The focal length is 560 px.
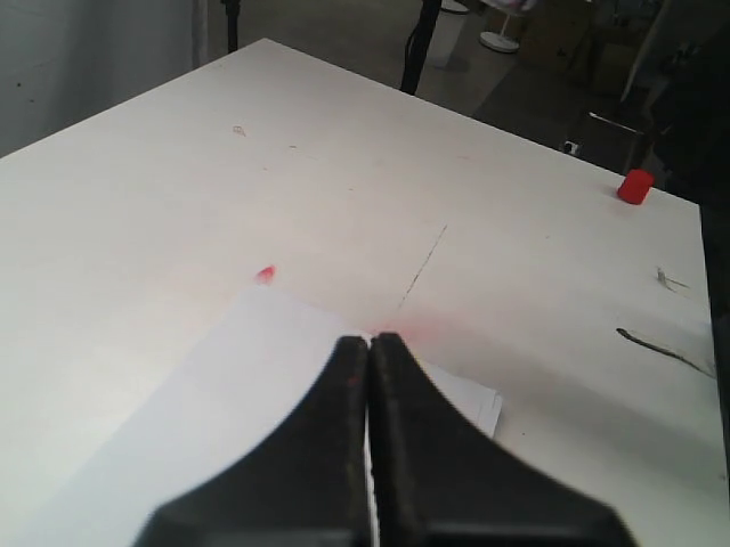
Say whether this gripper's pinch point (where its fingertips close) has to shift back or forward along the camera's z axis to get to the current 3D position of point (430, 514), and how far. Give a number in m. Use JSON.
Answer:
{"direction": "back", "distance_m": 0.065}

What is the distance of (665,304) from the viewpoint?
1.949 feet

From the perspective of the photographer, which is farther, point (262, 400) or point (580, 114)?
point (580, 114)

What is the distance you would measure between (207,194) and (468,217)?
0.954 feet

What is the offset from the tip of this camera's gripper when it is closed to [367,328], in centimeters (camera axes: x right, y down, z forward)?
(0.3, 3.8, 36.4)

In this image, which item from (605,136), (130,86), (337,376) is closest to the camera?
(337,376)

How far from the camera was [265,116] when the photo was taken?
735mm

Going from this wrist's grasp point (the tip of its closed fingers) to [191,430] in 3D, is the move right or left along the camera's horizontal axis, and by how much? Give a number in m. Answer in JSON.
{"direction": "left", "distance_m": 0.117}

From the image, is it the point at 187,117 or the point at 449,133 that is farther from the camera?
the point at 449,133

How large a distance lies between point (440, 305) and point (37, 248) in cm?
35.6

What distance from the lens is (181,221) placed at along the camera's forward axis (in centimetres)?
54.4

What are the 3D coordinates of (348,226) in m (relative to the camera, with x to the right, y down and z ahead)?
(-0.015, -0.023, 0.589)

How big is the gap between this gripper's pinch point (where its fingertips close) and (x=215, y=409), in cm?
30.5

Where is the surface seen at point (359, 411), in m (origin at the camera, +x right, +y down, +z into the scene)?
(0.000, 0.025, 0.085)

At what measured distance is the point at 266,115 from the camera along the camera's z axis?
73.8 cm

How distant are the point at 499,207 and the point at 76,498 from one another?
51.5cm

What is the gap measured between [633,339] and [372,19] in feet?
11.008

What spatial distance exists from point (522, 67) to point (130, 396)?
3459mm

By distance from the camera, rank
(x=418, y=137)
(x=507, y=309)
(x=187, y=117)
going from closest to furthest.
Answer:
(x=507, y=309)
(x=187, y=117)
(x=418, y=137)

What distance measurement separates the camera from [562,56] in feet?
11.207

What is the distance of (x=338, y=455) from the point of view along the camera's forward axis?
0.071m

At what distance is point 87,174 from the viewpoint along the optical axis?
1.868 feet

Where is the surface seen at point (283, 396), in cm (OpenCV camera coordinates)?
(-5.8, 10.9, 41.3)

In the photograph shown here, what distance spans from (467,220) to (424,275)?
0.122m

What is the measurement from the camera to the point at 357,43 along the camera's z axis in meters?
3.178

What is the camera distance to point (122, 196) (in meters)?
0.555

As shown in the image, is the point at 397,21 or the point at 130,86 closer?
the point at 130,86
